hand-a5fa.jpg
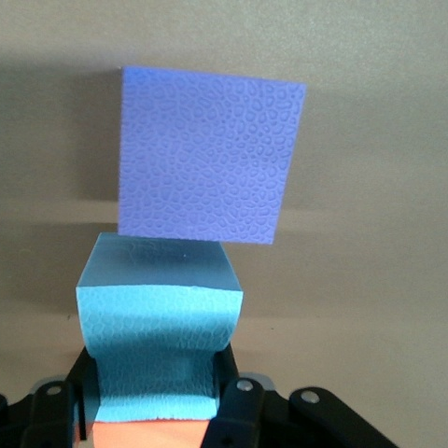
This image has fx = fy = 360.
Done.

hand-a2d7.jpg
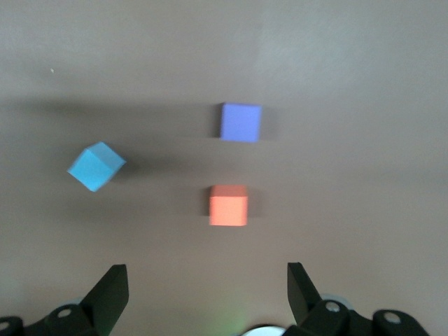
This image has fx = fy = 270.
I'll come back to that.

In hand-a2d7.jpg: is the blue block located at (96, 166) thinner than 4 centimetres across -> Nope.
